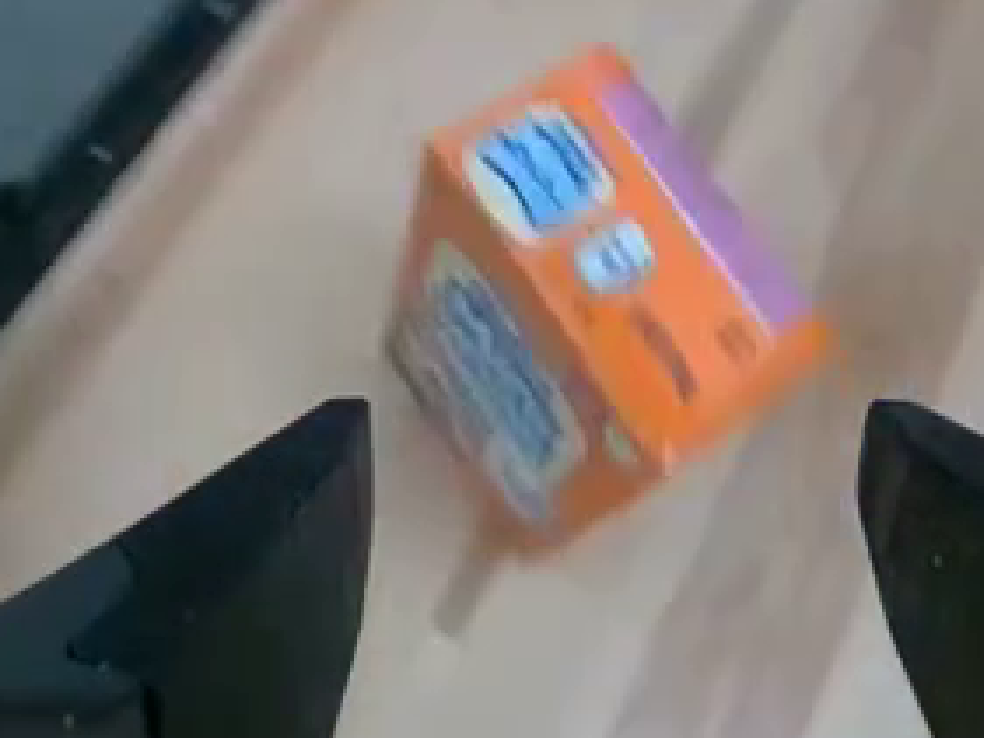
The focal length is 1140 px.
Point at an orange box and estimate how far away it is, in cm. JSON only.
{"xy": [600, 334], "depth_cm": 19.5}
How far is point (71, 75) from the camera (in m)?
1.24
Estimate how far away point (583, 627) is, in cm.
28.7
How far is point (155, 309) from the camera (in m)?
0.30
